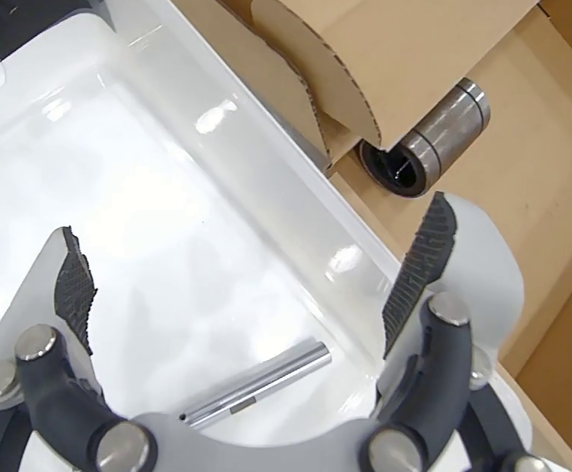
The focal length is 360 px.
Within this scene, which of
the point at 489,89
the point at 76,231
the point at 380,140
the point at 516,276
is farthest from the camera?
the point at 489,89

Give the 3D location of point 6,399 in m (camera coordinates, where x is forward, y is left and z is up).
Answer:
(0.073, 0.059, -0.035)

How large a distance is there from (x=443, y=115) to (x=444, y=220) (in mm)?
148

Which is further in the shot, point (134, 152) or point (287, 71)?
point (134, 152)

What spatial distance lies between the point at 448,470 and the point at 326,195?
0.22 metres

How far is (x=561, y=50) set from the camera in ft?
1.02

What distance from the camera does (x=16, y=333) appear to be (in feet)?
0.27

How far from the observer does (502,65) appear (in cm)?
29.4

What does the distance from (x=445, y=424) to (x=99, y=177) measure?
208 millimetres

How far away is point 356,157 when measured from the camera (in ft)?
0.82

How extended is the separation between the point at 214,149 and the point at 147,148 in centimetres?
4.1

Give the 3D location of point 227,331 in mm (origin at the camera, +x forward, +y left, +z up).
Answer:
(219, 36, -56)

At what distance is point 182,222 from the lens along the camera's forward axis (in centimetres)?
21.5

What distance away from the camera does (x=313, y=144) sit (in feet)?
0.54

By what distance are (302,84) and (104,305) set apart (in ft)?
0.54

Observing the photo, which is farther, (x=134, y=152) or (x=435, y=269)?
(x=134, y=152)

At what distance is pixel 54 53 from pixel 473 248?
247 millimetres

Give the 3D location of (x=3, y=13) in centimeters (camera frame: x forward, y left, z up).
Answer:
(13.3, 12.1, 9.4)

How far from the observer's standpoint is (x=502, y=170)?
11.20 inches

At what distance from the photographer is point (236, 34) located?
0.13 meters

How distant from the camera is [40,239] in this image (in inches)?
7.68

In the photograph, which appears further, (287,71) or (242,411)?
(242,411)

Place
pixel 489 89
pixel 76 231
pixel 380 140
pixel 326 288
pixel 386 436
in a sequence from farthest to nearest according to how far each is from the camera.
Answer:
pixel 489 89 → pixel 326 288 → pixel 76 231 → pixel 380 140 → pixel 386 436
